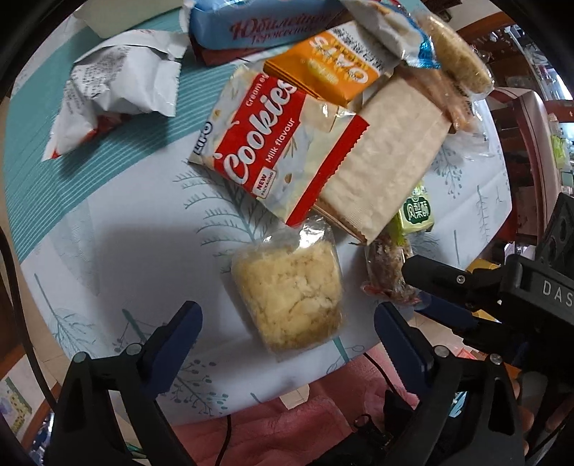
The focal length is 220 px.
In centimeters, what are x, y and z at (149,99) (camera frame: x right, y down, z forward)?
(-6.8, -7.1, 7.7)

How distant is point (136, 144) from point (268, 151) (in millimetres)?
96

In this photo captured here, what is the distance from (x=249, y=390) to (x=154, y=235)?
0.153 meters

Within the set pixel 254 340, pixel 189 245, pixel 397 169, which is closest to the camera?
pixel 397 169

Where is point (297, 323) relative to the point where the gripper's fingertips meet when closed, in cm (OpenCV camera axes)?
(0.8, 1.5, 0.1)

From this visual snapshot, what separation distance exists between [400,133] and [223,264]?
0.467ft

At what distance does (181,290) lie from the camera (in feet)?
0.459

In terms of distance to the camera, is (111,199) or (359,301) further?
(359,301)

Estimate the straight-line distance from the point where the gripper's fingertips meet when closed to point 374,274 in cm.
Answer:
6.6

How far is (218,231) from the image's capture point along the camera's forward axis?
13.9 cm

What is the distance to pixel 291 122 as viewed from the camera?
0.099 meters

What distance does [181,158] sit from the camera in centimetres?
12.5

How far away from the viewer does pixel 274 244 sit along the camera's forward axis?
127 mm

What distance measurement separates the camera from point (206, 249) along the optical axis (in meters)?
0.140

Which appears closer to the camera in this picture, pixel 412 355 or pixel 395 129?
pixel 412 355

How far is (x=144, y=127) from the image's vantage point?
0.114 metres

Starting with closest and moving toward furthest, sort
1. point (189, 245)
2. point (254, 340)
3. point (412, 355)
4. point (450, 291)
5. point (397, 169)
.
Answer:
point (412, 355) < point (450, 291) < point (397, 169) < point (189, 245) < point (254, 340)

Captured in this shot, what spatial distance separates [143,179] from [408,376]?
0.180m

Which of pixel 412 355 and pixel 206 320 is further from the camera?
pixel 206 320

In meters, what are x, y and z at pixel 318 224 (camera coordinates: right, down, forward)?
(0.019, -0.011, 0.132)

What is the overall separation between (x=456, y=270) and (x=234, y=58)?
7.95 inches

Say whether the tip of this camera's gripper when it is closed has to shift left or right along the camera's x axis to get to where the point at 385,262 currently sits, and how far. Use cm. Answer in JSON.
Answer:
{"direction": "right", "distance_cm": 6.9}

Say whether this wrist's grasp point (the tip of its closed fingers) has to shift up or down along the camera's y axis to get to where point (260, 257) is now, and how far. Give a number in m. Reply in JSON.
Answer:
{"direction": "up", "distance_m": 0.027}

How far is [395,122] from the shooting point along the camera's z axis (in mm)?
109

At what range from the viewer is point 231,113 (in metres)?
0.108

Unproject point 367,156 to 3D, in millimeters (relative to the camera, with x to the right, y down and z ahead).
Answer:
(47, -50, 114)

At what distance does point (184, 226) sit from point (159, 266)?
0.034 m
